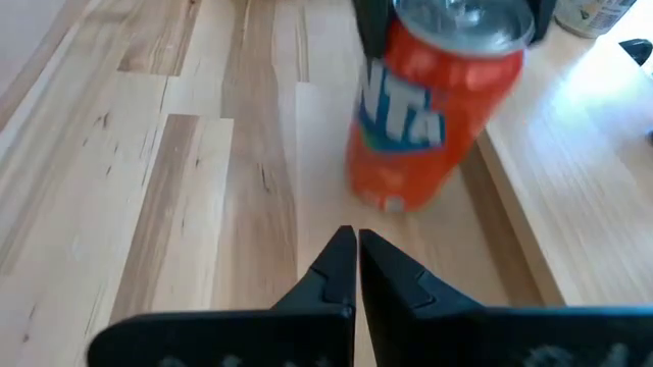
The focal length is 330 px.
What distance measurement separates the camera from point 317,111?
0.836 ft

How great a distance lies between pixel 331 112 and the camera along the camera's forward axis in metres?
0.257

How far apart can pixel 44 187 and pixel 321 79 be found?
201 millimetres

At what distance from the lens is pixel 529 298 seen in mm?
197

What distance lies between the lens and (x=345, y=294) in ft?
0.205

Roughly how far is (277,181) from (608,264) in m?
0.187

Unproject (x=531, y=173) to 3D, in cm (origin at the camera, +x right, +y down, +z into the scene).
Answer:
(11.8, -0.6, 19.6)

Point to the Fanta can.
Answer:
[434, 113]

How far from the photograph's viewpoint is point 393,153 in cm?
15.8

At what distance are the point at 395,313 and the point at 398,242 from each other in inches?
5.54

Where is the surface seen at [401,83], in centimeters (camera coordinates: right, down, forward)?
(2.7, -4.0, 12.9)

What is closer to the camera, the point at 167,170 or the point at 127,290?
the point at 127,290

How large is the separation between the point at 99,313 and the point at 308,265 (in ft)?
0.334

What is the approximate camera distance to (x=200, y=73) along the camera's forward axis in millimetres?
255

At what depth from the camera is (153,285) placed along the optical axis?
163 millimetres

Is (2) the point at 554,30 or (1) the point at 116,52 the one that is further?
(2) the point at 554,30

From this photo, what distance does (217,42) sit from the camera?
28.1 cm

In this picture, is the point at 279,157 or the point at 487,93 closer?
the point at 487,93
